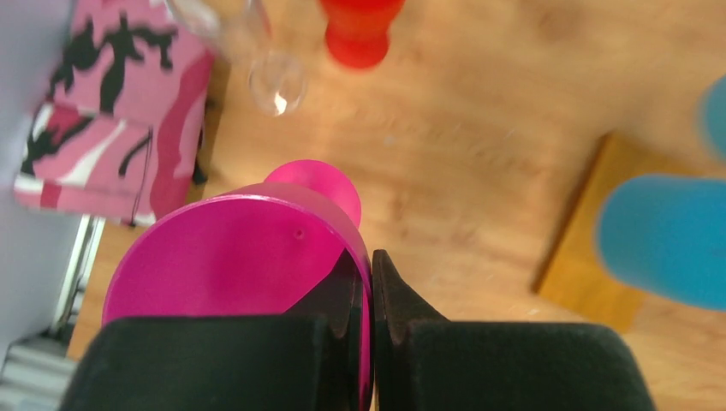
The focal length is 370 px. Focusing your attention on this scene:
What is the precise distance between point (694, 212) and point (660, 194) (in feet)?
0.086

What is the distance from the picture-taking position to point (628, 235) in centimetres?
23.8

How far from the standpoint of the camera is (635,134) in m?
0.441

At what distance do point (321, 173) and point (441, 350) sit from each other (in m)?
0.228

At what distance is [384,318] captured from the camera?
0.259ft

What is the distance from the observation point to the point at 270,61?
1.376 ft

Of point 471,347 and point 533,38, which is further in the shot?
point 533,38

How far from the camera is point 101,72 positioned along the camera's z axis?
0.347 metres

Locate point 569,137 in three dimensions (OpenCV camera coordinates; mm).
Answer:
(239, -86, 438)

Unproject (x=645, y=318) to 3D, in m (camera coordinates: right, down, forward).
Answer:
(0.343, 0.135, 0.454)

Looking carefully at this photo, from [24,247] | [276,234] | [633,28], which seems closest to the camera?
[276,234]

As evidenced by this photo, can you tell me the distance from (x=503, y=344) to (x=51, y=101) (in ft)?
1.512

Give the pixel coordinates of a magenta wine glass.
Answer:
(240,257)

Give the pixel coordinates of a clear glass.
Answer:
(275, 81)

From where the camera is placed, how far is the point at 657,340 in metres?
0.456

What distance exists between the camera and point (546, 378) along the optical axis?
1.21 inches

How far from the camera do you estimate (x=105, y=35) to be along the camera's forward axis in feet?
1.144

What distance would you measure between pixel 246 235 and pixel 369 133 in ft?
0.986

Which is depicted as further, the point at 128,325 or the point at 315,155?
the point at 315,155
